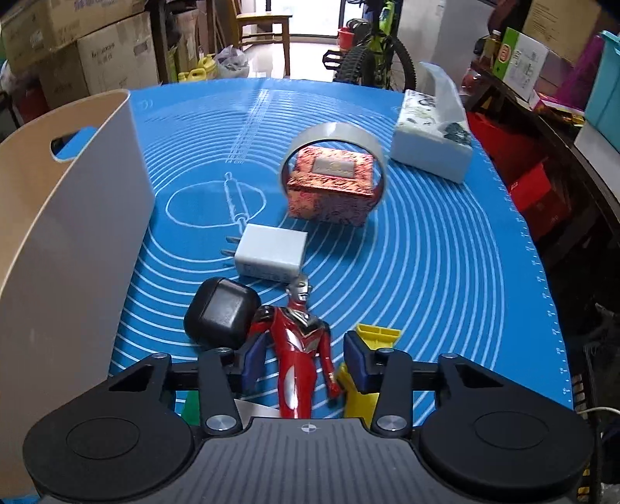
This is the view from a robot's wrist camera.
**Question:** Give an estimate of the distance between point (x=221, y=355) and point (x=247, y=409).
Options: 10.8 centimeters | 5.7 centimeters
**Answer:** 5.7 centimeters

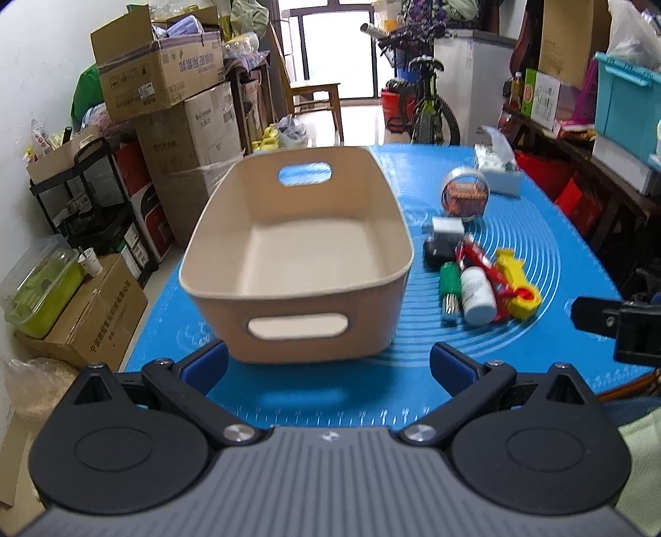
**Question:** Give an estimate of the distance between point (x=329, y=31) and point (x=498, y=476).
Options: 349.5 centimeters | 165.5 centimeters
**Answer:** 349.5 centimeters

